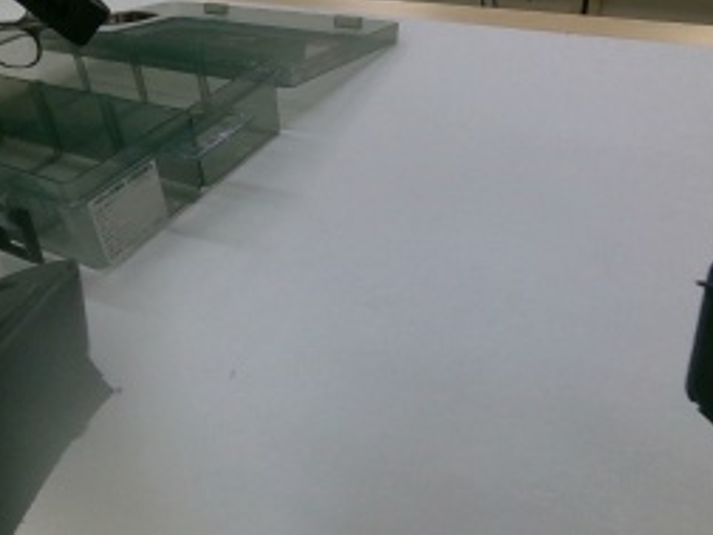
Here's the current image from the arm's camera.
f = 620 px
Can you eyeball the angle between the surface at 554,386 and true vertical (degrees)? 90
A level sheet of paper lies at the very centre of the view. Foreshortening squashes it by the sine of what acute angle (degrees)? 40
